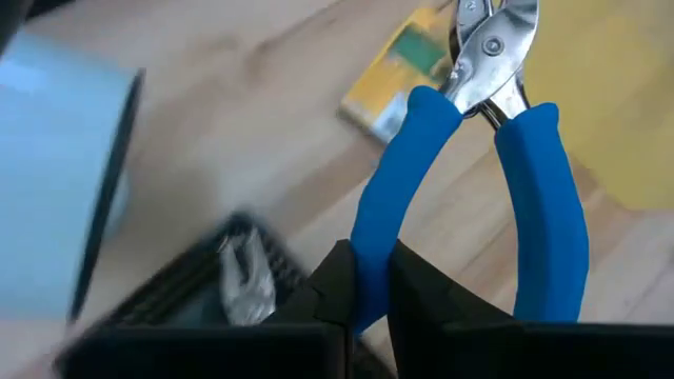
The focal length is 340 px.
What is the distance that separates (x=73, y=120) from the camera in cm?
10.8

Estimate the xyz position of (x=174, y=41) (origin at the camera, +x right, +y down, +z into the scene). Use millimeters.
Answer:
(-120, -111, 247)

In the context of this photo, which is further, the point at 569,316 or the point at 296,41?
the point at 296,41

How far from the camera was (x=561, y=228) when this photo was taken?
92 millimetres

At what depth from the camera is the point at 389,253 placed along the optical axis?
9.4 cm

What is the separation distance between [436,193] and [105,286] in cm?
23.2

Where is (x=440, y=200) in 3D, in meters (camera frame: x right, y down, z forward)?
(0.078, 0.006, 0.263)

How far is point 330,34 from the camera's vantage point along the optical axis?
0.275 m

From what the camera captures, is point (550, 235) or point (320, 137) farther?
point (320, 137)

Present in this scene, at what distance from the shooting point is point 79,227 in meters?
0.105

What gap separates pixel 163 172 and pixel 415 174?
19.2 cm

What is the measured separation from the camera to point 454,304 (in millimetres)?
65

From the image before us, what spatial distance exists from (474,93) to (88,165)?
12.0cm

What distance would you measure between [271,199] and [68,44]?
174mm

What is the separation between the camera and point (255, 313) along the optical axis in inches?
8.03

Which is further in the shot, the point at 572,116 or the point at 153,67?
the point at 572,116

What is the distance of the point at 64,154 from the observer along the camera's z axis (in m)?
0.102
